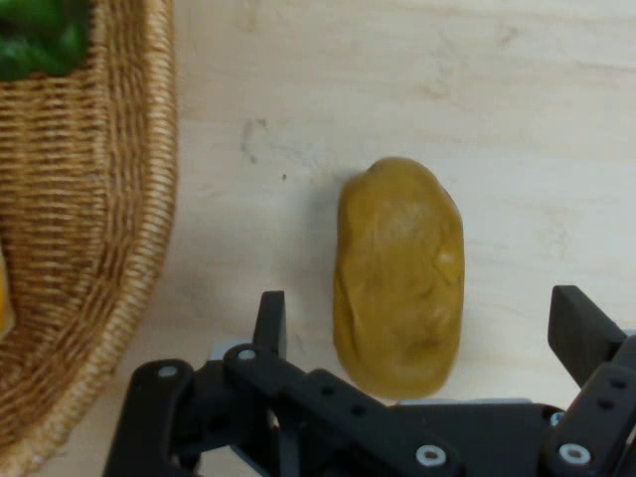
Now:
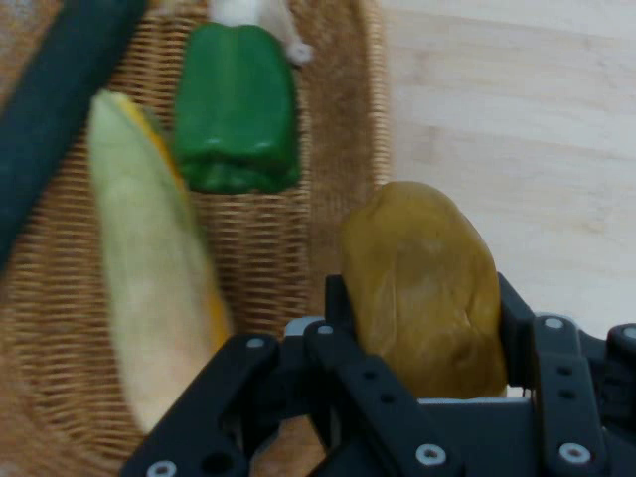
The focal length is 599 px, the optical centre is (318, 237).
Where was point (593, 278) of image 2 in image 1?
[438, 148]
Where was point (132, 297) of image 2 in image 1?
out of view
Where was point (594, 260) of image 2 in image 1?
[438, 128]
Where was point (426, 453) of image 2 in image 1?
on the gripper
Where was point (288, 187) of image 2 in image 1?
[74, 64]
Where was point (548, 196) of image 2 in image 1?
[386, 61]
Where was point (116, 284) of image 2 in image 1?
out of view
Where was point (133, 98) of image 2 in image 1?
out of view
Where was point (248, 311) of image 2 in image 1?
[38, 219]
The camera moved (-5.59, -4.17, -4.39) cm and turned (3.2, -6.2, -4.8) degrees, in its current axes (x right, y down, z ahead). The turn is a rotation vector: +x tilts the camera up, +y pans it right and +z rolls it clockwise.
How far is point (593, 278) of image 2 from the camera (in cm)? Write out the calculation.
Same point in image 1: (438, 148)
Lens distortion: small
Without the rotation = (438, 148) rotated by (-3.2, 6.2, 4.8) degrees = (512, 193)
Parallax in y = 193 − 278 = -85 px
Pixels from centre = 193 − 237 = -44 px
Depth = (focal length × move down − pixels from centre × move ahead) / parallax = (599 × (-4.17) − (-44) × (-4.39)) / (-85) = (-2497.83 − 193.16) / (-85) = -2690.99 / (-85) = 31.7 cm
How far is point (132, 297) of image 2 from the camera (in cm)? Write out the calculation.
Same point in image 1: out of view, so can't triangulate
Depth ≈ 26.8 cm
